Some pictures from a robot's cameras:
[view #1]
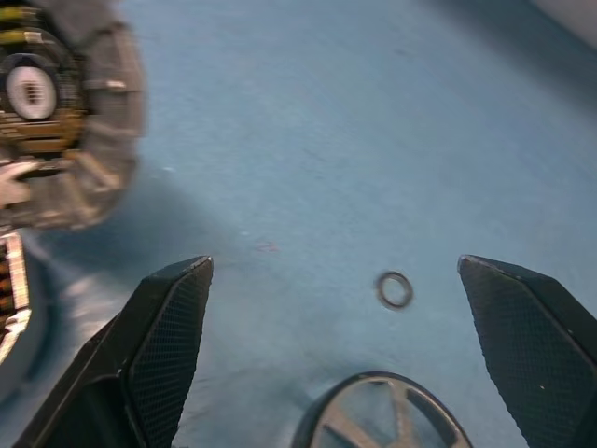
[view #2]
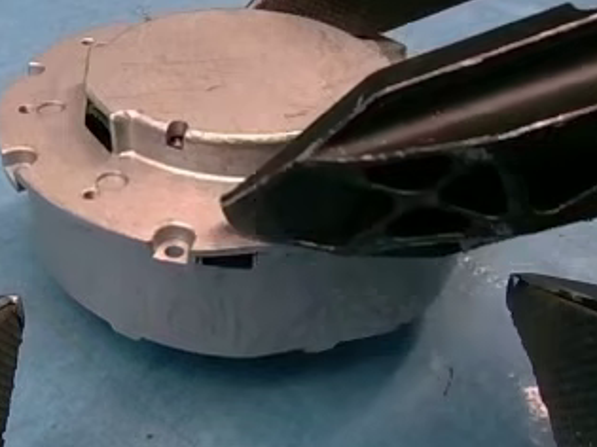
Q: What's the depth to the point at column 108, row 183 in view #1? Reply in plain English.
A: The camera is 12.8 centimetres from the point at column 108, row 183 in view #1.
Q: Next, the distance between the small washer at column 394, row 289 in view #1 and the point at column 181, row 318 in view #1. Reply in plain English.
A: ~17.4 centimetres
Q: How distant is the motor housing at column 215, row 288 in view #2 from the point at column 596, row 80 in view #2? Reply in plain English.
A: Roughly 6.2 centimetres in a straight line.
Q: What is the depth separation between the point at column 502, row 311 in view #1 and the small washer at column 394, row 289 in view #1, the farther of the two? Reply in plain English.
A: Just about 14.5 centimetres.
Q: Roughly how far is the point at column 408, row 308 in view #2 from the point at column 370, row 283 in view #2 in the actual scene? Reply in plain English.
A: roughly 1.3 centimetres
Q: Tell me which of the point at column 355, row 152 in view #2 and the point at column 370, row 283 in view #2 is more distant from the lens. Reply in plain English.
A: The point at column 370, row 283 in view #2 is further away.
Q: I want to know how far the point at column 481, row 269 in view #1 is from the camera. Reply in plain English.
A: Looks like 9.5 centimetres.
